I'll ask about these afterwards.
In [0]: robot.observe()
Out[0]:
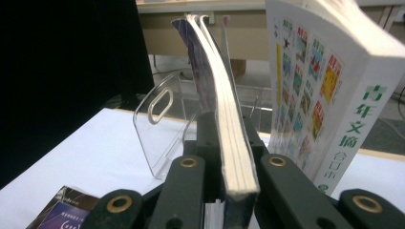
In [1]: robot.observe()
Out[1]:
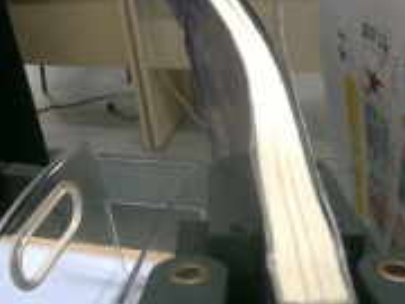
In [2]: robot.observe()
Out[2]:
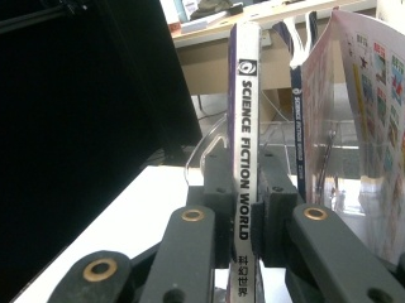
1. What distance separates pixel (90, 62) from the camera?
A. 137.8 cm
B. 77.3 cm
A
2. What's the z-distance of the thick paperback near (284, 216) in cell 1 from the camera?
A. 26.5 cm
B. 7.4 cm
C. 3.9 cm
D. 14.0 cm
B
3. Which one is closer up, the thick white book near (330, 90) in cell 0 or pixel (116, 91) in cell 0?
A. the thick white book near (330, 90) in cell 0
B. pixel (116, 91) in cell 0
A
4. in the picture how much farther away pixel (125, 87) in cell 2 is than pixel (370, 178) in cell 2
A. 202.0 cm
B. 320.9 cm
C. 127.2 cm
C
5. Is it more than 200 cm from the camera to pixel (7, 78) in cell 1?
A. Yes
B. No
B
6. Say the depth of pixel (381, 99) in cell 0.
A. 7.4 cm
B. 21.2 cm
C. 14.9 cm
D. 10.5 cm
D
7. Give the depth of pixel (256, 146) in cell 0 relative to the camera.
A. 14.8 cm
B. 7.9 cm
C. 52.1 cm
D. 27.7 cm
B
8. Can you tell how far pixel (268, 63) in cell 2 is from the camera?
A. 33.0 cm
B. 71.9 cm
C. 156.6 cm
C
